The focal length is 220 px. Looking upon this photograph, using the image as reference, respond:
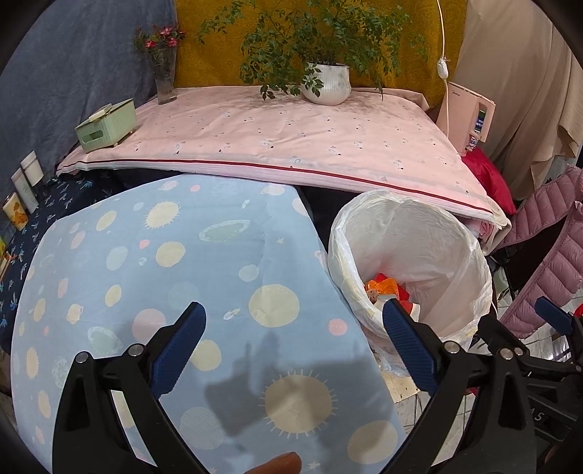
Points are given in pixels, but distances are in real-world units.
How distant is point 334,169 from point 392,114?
1.528ft

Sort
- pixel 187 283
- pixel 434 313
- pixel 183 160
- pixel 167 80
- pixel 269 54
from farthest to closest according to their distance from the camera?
1. pixel 167 80
2. pixel 269 54
3. pixel 183 160
4. pixel 434 313
5. pixel 187 283

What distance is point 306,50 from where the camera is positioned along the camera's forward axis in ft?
1.739

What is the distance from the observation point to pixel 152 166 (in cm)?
40.3

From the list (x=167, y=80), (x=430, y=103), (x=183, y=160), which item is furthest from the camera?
(x=167, y=80)

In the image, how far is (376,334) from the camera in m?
0.208

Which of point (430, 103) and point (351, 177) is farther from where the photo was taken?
point (430, 103)

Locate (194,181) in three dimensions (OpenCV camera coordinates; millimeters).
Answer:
(-183, -103, 385)

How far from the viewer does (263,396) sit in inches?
6.55

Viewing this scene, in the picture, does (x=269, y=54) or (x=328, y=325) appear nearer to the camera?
(x=328, y=325)

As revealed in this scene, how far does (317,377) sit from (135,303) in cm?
22.9

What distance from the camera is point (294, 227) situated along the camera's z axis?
0.306 m

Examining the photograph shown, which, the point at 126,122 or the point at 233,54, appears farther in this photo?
the point at 233,54

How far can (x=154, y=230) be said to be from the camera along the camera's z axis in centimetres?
30.3

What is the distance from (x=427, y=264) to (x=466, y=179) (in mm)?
204

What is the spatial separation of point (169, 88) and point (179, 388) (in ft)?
3.717

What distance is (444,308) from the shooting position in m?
0.299

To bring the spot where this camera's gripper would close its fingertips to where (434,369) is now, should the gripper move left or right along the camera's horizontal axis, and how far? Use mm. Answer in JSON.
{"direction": "right", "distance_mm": 51}

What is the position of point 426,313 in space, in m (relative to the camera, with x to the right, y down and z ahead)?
(0.261, 0.149, 0.361)

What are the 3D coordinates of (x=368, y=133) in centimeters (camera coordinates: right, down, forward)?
(17.9, -24.1, 46.8)

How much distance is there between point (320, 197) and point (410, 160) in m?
0.207

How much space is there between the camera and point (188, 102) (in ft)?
2.361

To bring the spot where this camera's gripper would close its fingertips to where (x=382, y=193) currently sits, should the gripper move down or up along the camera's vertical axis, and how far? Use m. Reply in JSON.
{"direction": "up", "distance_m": 0.102}

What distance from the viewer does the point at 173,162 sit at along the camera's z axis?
392 millimetres

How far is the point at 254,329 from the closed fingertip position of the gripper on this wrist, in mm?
108

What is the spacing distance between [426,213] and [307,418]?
1.126 feet

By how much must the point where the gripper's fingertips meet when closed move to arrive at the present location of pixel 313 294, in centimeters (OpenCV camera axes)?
(2.4, 2.8, 10.8)
